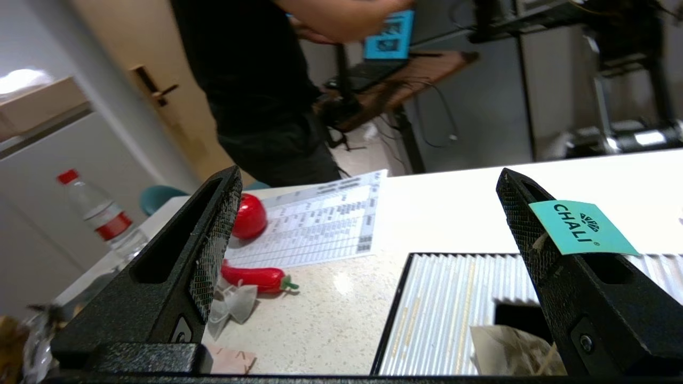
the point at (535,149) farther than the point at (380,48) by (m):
0.32
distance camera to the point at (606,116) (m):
1.06
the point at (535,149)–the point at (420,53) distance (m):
0.83
